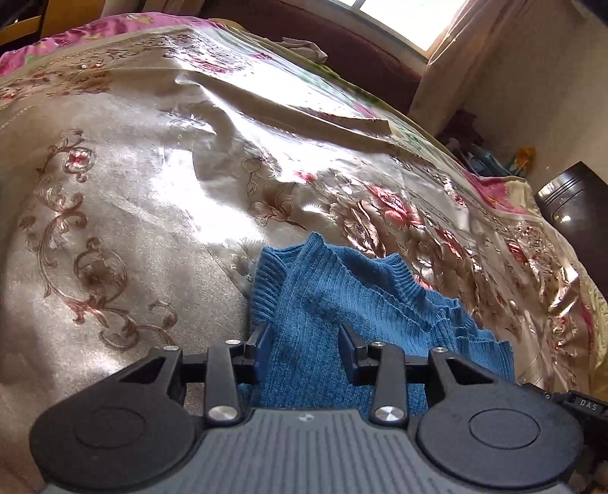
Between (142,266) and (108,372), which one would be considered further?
(142,266)

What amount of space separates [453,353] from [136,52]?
61.5cm

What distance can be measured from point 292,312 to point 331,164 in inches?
10.56

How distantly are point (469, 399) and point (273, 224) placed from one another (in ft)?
0.709

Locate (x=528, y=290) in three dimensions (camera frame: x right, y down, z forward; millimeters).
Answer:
(558, 68, 544)

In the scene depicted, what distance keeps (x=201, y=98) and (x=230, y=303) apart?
10.58 inches

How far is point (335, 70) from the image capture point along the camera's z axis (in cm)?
152.8

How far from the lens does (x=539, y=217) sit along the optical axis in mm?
851

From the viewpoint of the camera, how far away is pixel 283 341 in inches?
6.52

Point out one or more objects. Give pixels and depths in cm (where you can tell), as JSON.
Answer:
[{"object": "crumpled pale cloth", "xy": [304, 47], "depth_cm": 129.3}, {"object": "dark box", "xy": [573, 205]}, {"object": "shiny floral bed cover", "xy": [133, 189], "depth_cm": 17.9}, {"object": "dark red headboard", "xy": [361, 57], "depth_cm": 148.9}, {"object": "blue knitted sweater", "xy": [342, 288], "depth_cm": 22.0}]

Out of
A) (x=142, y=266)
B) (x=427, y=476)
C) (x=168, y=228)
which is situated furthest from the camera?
(x=168, y=228)

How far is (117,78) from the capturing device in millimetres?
249

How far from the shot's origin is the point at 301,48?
4.195ft

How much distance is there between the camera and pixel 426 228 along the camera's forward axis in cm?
40.0

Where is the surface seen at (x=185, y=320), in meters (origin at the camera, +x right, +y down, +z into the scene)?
(-0.072, 0.035, 0.158)

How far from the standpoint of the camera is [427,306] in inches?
10.66

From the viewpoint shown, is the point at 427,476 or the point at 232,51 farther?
the point at 232,51

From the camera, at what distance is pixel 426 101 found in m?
1.586
